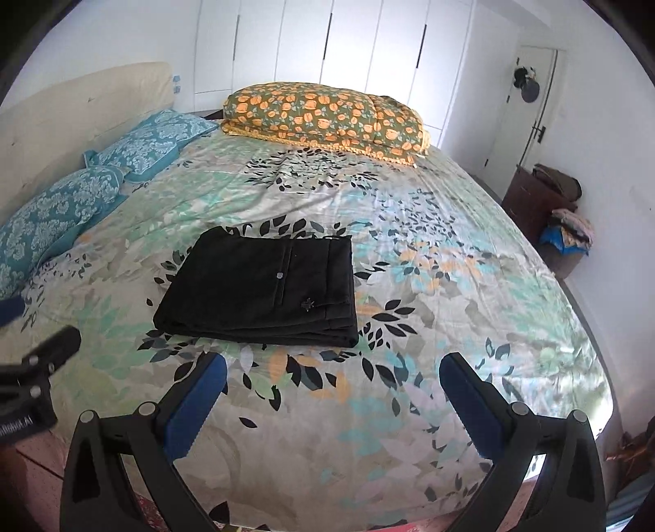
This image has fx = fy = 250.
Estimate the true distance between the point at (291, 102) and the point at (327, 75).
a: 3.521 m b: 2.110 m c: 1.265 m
c
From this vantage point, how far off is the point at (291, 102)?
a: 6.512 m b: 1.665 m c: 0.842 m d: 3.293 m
c
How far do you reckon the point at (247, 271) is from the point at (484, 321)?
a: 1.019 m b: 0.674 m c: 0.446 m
c
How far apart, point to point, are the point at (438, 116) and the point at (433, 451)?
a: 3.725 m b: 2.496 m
b
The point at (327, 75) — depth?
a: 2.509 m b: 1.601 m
b
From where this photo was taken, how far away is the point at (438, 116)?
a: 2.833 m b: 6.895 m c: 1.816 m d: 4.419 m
c
